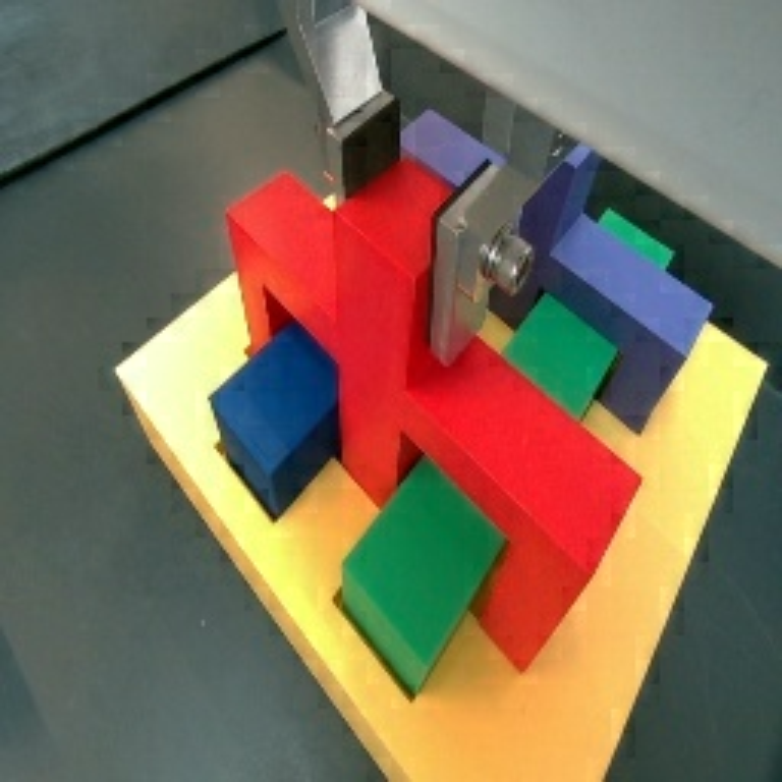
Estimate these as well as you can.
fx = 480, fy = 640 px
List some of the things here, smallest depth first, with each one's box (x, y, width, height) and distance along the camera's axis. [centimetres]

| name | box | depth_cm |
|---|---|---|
| green block | [342, 458, 162, 235] | 15.4 |
| yellow board | [116, 278, 648, 504] | 16.3 |
| blue block | [211, 324, 128, 192] | 18.0 |
| purple block | [538, 217, 174, 214] | 19.2 |
| blue block | [403, 113, 309, 318] | 19.3 |
| green block | [504, 293, 113, 125] | 20.2 |
| purple block | [400, 110, 104, 79] | 24.0 |
| green block | [599, 208, 76, 61] | 24.5 |

